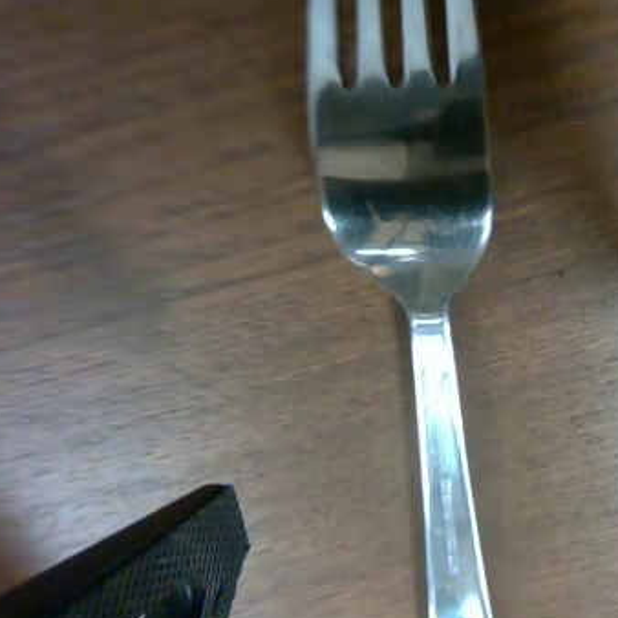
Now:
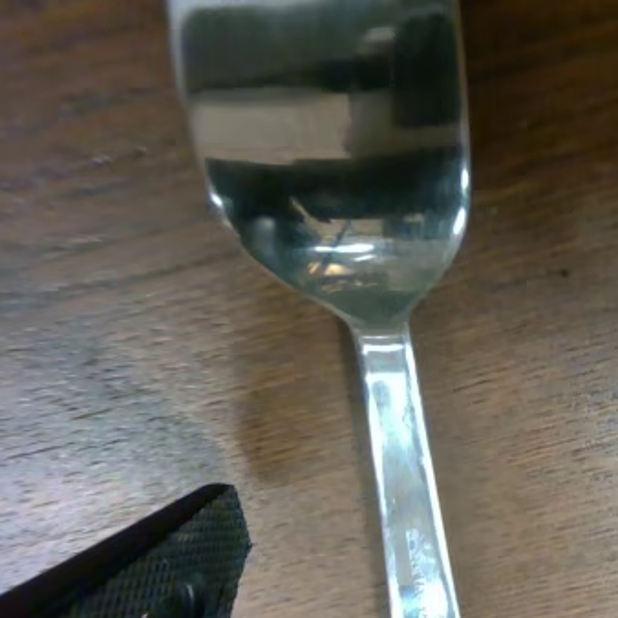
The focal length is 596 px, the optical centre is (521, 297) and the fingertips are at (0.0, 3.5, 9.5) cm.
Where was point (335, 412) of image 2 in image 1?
[389, 382]
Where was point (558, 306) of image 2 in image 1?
[557, 298]
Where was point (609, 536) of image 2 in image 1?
[603, 494]
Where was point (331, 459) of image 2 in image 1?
[384, 423]
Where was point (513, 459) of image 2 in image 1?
[524, 424]
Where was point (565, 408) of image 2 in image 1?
[564, 381]
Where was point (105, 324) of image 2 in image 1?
[225, 312]
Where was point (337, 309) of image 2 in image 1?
[397, 295]
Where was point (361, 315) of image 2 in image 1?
[414, 301]
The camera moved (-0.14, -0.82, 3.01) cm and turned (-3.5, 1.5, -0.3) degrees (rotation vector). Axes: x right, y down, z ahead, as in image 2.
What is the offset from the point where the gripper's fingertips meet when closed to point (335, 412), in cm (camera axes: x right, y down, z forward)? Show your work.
Same point in image 1: (389, 382)
Lens distortion: small
Without the rotation = (389, 382) rotated by (3.5, -1.5, 0.3) degrees = (373, 345)
Shift in y = 345 - 412 = -67 px
Pixels from centre = 345 - 297 = 48 px
Depth = (focal length · move down - pixels from centre · move ahead) / shift = (596 · (-0.82) - 48 · 3.01) / (-67) = (-488.72 - 144.48) / (-67) = -633.2 / (-67) = 9.5 cm
Right of the camera = (x - centre x) · depth / focal length = (335 - 521) · 9.5 / 596 = -3.0 cm
Down from the camera = (y - centre y) · depth / focal length = (412 - 297) · 9.5 / 596 = 1.8 cm
Offset = (right, down, depth) - fingertips = (-3.0, 1.8, 9.5) - (0.0, 3.5, 9.5) = (-3.0, -1.7, 0.0) cm
Between the fingers? maybe
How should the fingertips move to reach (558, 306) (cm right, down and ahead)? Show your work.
Same point in image 1: (557, 298)
Lens distortion: small
Without the rotation = (557, 298) rotated by (3.5, -1.5, 0.3) degrees = (541, 262)
Shift in y = 262 - 306 = -44 px
Pixels from centre = 262 - 297 = -35 px
Depth = (focal length · move down - pixels from centre · move ahead) / shift = (596 · (-0.82) - (-35) · 3.01) / (-44) = (-488.72 - (-105.35)) / (-44) = -383.37 / (-44) = 8.7 cm
Right of the camera = (x - centre x) · depth / focal length = (558 - 521) · 8.7 / 596 = 0.5 cm
Down from the camera = (y - centre y) · depth / focal length = (306 - 297) · 8.7 / 596 = 0.1 cm
Offset = (right, down, depth) - fingertips = (0.5, 0.1, 8.7) - (0.0, 3.5, 9.5) = (0.5, -3.4, -0.8) cm
Between the fingers? no
